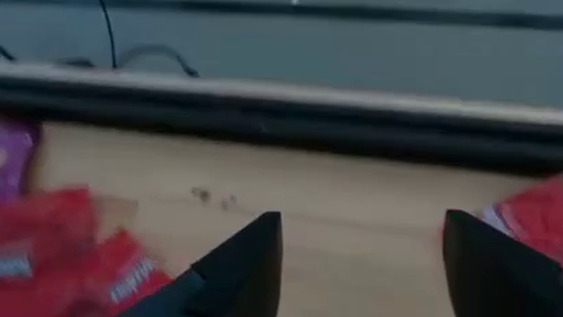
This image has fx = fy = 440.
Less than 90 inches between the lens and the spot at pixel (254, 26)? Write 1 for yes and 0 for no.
1
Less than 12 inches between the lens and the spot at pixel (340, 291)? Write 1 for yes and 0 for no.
1
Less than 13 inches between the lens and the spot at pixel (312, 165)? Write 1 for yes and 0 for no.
1
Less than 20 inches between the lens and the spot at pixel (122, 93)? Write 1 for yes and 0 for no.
1
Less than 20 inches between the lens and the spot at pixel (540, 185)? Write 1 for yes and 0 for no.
1
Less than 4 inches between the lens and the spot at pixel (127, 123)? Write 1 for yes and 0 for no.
0
